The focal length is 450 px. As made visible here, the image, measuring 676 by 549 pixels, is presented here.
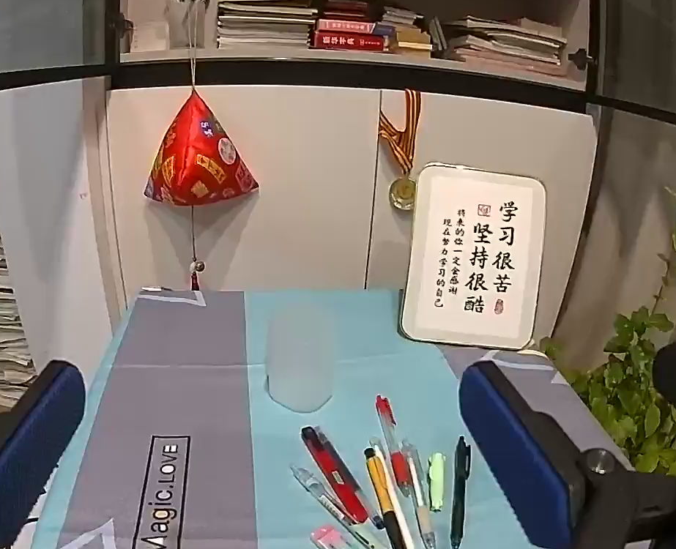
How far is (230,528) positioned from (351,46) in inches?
30.79

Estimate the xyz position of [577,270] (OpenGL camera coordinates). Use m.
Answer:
(0.648, -0.001, -1.089)

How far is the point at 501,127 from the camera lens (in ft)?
2.80

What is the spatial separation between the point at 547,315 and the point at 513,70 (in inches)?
24.37

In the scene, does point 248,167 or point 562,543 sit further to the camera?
point 248,167

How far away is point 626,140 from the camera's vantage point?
87.2cm

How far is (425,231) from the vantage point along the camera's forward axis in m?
0.61

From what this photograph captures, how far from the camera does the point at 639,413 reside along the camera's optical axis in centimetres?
65.4

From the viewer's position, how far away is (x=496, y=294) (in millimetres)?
596

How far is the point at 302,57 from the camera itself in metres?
0.76

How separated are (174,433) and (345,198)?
58.0cm

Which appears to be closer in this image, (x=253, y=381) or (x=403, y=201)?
(x=253, y=381)

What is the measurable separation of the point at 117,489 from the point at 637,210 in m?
1.09

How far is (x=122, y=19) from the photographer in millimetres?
681

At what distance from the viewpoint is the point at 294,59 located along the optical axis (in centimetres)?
75.8

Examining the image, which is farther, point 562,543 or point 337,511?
point 337,511

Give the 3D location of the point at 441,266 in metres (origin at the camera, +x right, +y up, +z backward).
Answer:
(0.142, 0.009, -0.604)

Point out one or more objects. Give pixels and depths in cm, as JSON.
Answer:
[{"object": "table", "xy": [195, 417], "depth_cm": 44.2}, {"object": "green highlighter", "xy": [436, 479], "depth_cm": 38.5}, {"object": "pens", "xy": [386, 490], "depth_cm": 37.6}, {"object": "frosted cup", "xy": [301, 358], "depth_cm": 44.2}, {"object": "small pink-and-green eraser", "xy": [338, 546], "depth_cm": 31.5}, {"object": "framed sign", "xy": [477, 263], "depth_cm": 59.9}]
